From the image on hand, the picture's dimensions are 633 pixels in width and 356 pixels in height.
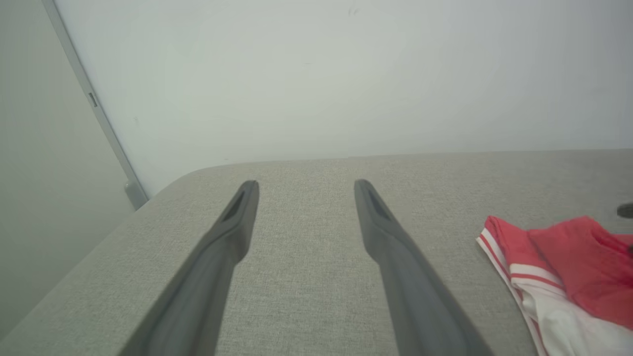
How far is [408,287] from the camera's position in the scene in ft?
0.200

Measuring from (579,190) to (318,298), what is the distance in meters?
0.358

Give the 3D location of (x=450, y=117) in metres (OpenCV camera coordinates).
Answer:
(0.315, -0.121, 0.564)

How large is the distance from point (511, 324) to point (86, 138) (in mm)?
956

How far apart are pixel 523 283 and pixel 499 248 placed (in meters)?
0.039

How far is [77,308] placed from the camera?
0.238m

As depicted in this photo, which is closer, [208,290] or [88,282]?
[208,290]

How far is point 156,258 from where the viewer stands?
11.19 inches

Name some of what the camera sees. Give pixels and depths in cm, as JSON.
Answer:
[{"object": "garment", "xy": [569, 257], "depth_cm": 16.3}]

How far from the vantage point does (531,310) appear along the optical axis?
17.4 cm

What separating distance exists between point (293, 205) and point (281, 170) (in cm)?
12.7

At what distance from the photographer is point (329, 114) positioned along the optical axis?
599mm

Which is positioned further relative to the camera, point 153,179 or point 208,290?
point 153,179

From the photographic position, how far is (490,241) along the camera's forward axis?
0.227 m

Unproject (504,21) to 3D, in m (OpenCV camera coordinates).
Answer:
(0.374, -0.297, 0.463)

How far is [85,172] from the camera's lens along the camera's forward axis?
0.655 metres

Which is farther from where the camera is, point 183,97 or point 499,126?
point 183,97

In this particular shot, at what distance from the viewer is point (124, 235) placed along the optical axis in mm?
344
